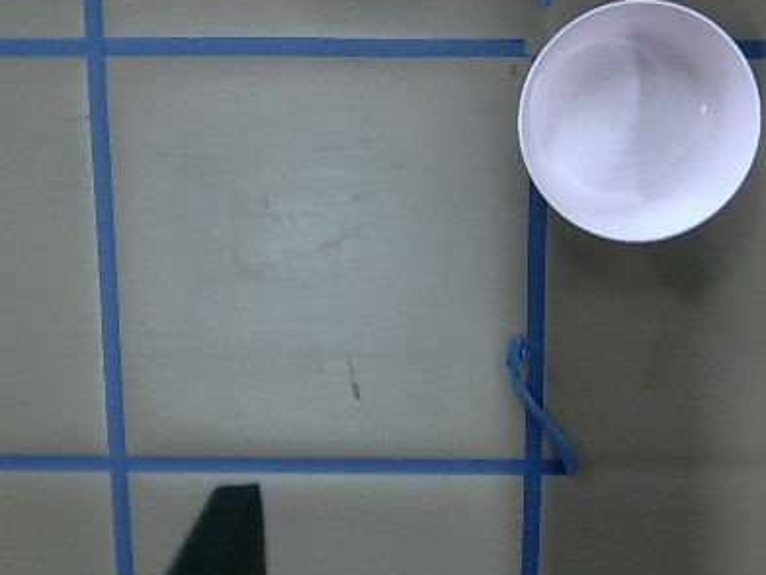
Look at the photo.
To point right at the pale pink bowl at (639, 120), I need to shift 8 centimetres right and 5 centimetres up.
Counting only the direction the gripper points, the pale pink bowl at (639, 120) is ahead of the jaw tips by 33 centimetres.
